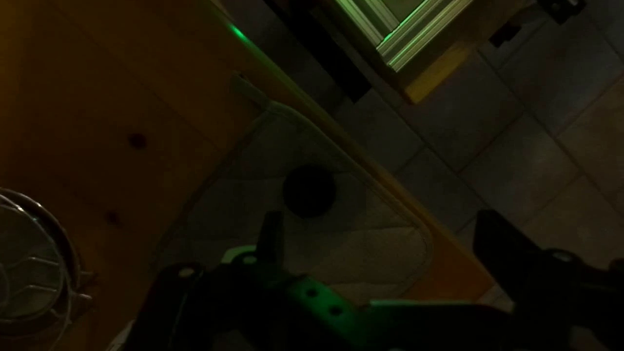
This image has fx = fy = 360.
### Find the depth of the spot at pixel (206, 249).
33 centimeters

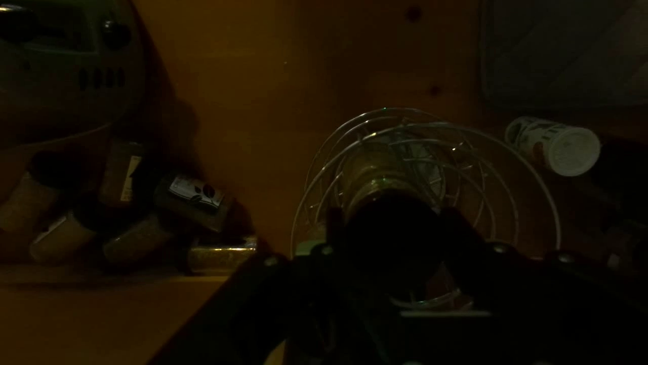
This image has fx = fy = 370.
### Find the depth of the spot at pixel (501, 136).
40 centimeters

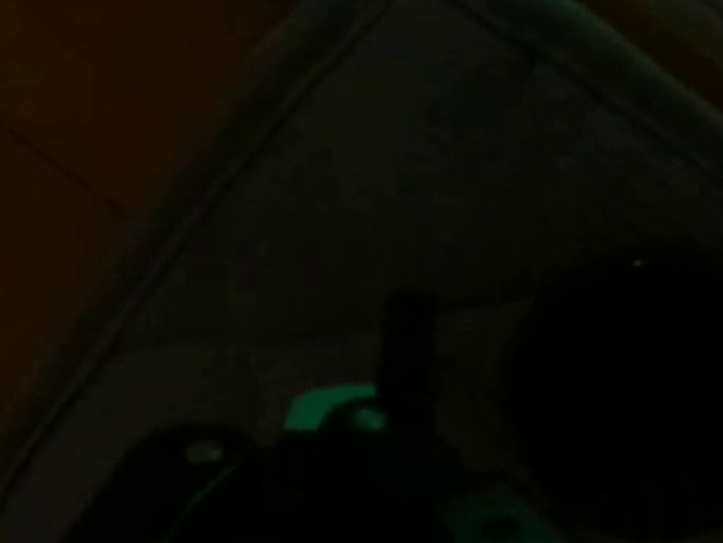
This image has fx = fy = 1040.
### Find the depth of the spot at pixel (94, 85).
18 centimeters

